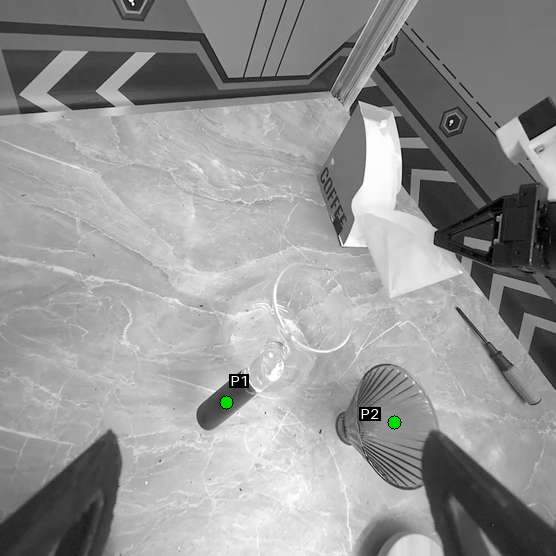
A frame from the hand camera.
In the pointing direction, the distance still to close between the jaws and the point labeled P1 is 4.4 inches.
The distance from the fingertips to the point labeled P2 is 10.1 inches.
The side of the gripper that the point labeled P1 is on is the left.
